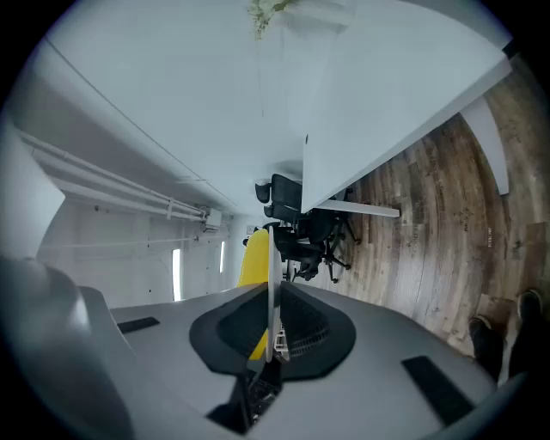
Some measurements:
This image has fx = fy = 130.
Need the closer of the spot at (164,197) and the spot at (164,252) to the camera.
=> The spot at (164,197).
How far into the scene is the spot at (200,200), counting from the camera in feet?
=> About 11.9 feet.
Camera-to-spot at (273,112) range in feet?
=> About 2.4 feet.
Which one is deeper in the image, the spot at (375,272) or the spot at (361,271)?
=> The spot at (361,271).
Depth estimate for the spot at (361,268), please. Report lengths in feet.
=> About 4.2 feet.
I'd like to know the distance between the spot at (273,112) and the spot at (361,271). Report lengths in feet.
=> About 5.6 feet.
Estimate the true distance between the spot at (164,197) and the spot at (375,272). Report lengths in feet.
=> About 10.3 feet.
